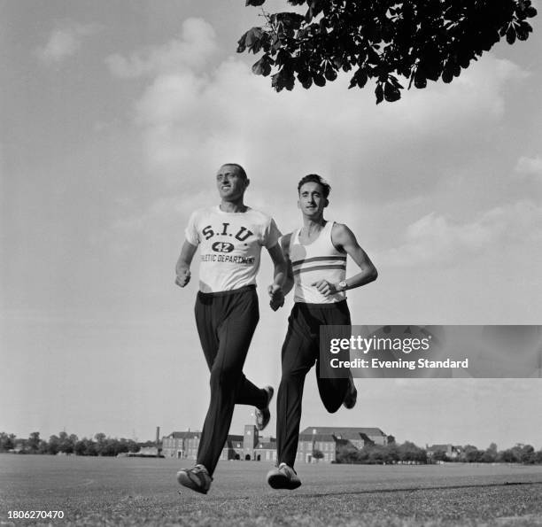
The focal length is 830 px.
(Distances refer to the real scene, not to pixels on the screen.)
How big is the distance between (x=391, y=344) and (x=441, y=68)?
9.37ft

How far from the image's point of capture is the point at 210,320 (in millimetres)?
7465

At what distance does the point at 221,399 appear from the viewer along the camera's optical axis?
7375 mm

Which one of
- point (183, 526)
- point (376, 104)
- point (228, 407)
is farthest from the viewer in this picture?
point (376, 104)

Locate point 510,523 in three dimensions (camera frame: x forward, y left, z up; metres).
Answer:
(6.25, -1.80, -1.95)

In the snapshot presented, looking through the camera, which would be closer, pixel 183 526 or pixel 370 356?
pixel 183 526

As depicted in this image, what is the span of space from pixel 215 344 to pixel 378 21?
377 centimetres

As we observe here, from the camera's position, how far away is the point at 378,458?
30.0ft

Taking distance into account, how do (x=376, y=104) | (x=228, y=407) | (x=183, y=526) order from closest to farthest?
(x=183, y=526) → (x=228, y=407) → (x=376, y=104)

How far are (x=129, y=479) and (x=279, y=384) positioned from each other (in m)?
2.69

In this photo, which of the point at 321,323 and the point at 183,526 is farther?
the point at 321,323

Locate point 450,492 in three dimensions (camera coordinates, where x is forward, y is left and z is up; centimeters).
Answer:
(843, -182, -232)

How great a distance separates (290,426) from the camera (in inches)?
305

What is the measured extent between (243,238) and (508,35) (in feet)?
11.4

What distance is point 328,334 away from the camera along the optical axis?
782 centimetres

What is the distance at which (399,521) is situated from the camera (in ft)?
21.0

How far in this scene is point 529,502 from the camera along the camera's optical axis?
7418 millimetres

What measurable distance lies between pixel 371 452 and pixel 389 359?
4.16ft

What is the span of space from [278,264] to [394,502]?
2.37m

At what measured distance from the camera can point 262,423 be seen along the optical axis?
7887mm

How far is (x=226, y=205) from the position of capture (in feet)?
25.2

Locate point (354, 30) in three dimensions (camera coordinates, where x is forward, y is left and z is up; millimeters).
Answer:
(8469, -854, 2376)
